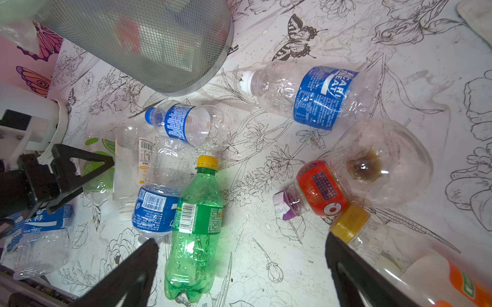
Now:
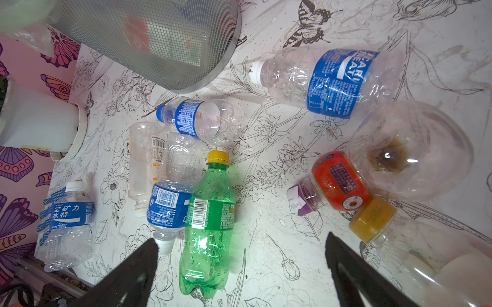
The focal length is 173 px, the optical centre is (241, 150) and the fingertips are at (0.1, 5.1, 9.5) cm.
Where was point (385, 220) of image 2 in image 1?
[360, 225]
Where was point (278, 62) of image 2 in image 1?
[268, 74]
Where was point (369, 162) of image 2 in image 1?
[347, 172]
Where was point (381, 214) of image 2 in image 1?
[357, 219]
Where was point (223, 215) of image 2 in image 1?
[211, 219]
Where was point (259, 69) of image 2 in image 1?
[250, 78]
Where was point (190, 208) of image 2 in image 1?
[177, 213]
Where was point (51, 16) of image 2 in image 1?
[40, 13]
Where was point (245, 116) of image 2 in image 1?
[235, 122]
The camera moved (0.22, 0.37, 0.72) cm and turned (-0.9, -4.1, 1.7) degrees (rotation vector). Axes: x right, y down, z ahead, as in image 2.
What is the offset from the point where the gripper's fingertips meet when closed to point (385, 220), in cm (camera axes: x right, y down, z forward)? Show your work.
Same point in image 1: (360, 225)
Lens distortion: small
With the camera's turn undone = (360, 225) rotated by (0.9, 4.1, -1.7) degrees = (381, 222)
Disparity in x = 381 - 385 = -4 px, too small to triangulate
Depth: about 14.6 cm
Right of the camera: about 12.2 cm
Down from the camera: about 5.5 cm
From the fingertips = (right, down, depth) - fingertips = (12.2, 5.5, 14.6) - (0.1, 5.1, 9.5) = (12.1, 0.4, 5.1) cm
If I closed now, would that point be between the fingertips? no
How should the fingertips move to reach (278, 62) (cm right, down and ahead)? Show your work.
Same point in image 1: (268, 74)
Lens distortion: small
With the camera's turn undone = (268, 74) rotated by (0.9, 4.1, -1.7) degrees = (279, 69)
Disparity in y = 69 - 62 = 7 px, too small to triangulate
Depth: about 20.3 cm
Right of the camera: about 4.4 cm
Down from the camera: about -9.7 cm
From the fingertips = (right, down, depth) - fingertips = (4.4, -9.7, 20.3) - (0.1, 5.1, 9.5) = (4.3, -14.8, 10.8) cm
If I closed now, would that point be between the fingertips? no
